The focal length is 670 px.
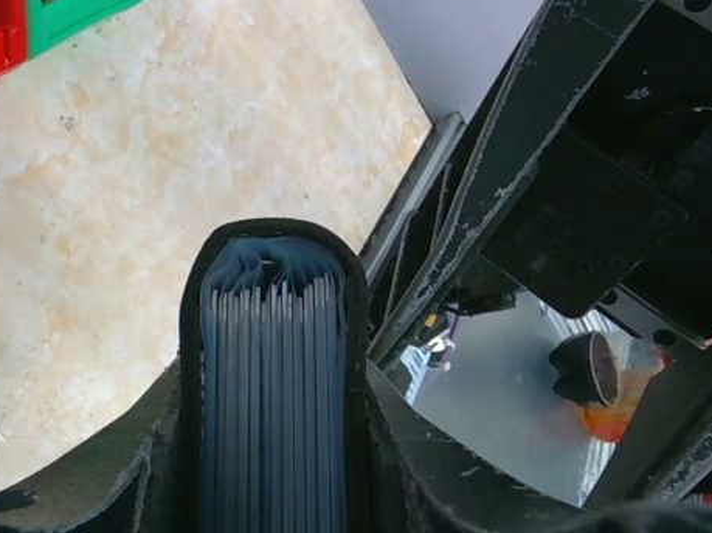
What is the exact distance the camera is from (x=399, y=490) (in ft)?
0.284

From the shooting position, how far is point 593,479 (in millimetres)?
1012

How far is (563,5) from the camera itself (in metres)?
0.158

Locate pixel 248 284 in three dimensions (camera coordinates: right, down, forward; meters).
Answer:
(-0.018, 0.003, 0.113)

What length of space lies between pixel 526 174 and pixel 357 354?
2.95 inches

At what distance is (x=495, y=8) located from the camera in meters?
0.823

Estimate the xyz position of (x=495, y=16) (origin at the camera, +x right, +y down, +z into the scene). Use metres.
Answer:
(0.162, -0.298, 0.828)

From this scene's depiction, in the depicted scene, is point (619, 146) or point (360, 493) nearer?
point (360, 493)

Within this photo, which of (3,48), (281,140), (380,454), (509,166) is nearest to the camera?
(380,454)

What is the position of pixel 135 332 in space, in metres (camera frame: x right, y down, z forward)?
(-0.154, 0.046, 0.451)

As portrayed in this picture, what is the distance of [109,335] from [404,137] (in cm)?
47.7

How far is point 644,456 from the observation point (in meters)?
0.168

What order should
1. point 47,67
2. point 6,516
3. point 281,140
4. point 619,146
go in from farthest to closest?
1. point 281,140
2. point 47,67
3. point 619,146
4. point 6,516

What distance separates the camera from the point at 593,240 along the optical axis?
0.196 metres

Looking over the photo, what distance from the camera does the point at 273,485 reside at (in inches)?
4.06

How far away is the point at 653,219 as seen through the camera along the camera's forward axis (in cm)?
18.5

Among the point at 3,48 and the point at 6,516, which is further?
the point at 3,48

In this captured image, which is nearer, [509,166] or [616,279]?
[509,166]

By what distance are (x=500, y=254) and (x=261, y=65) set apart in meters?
0.469

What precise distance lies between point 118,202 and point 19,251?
8.7 centimetres

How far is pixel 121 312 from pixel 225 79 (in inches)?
9.50

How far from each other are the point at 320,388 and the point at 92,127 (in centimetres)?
41.2

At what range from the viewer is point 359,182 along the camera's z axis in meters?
0.711
